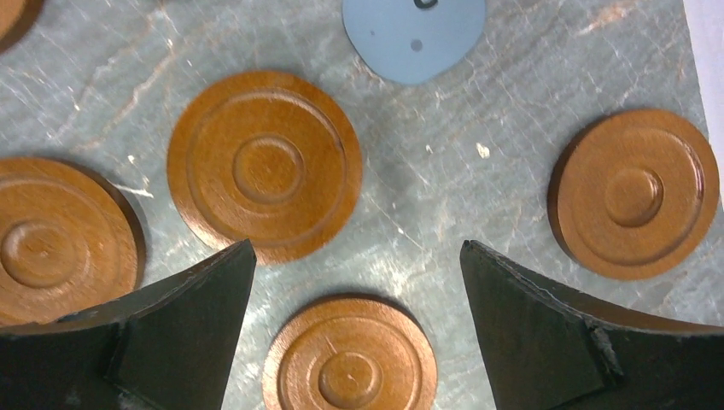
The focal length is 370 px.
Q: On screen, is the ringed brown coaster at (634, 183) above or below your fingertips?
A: Above.
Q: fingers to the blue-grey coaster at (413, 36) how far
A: 0.136 metres.
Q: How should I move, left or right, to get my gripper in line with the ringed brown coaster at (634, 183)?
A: Right.
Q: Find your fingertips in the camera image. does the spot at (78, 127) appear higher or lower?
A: Higher.
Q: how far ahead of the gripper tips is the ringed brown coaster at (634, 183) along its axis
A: 0.078 metres.
